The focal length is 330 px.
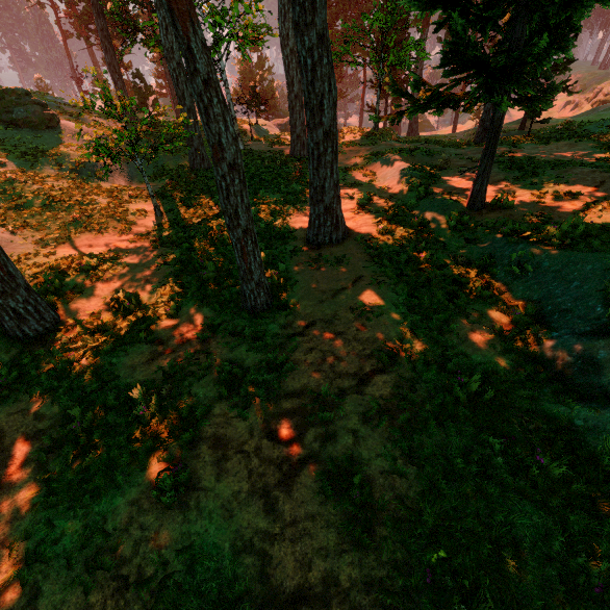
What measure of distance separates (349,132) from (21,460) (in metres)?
25.8

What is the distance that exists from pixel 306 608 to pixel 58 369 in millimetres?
6873

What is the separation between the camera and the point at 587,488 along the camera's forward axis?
4544 millimetres

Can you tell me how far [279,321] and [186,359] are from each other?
2.33m

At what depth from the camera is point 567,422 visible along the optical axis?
5253 mm

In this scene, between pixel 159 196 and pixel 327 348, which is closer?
pixel 327 348

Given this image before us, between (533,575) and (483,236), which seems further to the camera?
(483,236)

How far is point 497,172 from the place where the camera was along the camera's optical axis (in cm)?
1415

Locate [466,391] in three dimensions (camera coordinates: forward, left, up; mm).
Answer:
(5809, -2784, -1493)

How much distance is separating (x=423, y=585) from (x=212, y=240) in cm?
1120

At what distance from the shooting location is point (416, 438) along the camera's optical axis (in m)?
5.31

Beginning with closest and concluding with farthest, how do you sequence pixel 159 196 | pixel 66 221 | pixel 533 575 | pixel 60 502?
pixel 533 575, pixel 60 502, pixel 66 221, pixel 159 196

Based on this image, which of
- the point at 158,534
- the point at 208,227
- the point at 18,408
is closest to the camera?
the point at 158,534

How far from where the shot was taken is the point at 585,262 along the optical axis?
7.22 m

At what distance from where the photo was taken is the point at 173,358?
24.6 ft

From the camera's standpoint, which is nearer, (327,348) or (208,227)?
(327,348)

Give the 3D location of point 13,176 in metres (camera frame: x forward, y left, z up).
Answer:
(14.56, 13.03, 5.74)

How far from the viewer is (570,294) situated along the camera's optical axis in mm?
6922

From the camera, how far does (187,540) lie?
15.0 ft

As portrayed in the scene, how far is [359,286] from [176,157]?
19042 mm

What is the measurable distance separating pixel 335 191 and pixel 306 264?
246cm

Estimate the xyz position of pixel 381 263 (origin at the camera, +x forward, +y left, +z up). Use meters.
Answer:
(9.54, -2.18, 1.18)

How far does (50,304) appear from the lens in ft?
29.9
